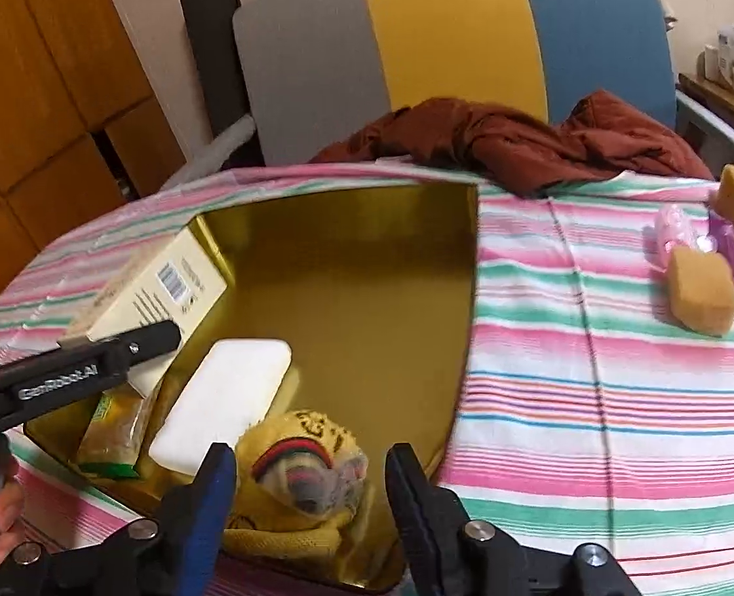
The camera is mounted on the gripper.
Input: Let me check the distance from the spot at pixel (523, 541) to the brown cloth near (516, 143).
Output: About 36.3 cm
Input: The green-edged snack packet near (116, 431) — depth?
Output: About 21.6 cm
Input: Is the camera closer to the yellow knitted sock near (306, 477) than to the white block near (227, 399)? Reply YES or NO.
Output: YES
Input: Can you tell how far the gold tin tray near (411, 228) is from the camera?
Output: About 33.2 cm
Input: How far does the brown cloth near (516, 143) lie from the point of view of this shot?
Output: About 37.8 cm
